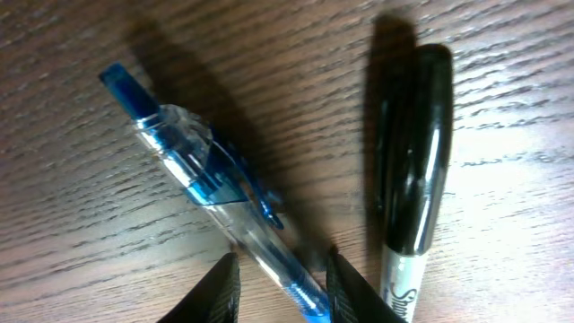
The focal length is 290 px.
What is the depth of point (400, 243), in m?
0.07
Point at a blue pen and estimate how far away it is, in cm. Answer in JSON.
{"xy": [202, 161], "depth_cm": 6.2}
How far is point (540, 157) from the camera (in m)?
0.07
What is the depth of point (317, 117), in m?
0.07
